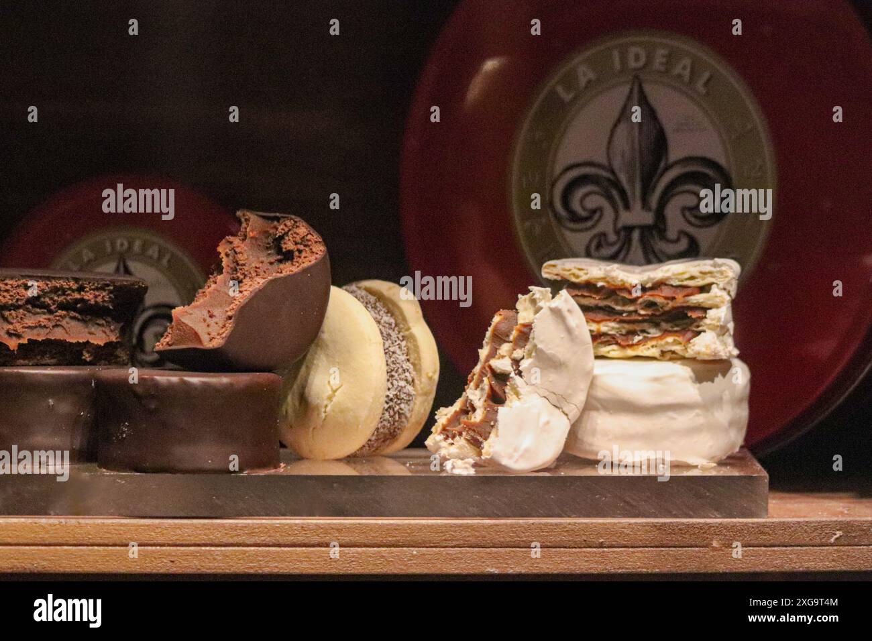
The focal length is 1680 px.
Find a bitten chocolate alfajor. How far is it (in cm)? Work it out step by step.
Pixel: (255, 299)
Edge pixels: (192, 369), (316, 232)
Apparent span = sqrt((316 - 192)**2 + (369 - 232)**2) = 185 px
Real span ~ 5.9 cm
Depth = focal length * real span / apparent span = 1680 * 5.9 / 185 = 53.6 cm
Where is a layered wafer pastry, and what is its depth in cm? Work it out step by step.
Pixel: (652, 305)
Edge pixels: (542, 275), (731, 318)
Apparent span = sqrt((731 - 542)**2 + (318 - 275)**2) = 194 px
Real span ~ 6.4 cm
Depth = focal length * real span / apparent span = 1680 * 6.4 / 194 = 55.4 cm
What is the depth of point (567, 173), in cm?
60.8
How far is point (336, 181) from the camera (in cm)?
61.4
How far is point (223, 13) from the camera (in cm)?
61.2
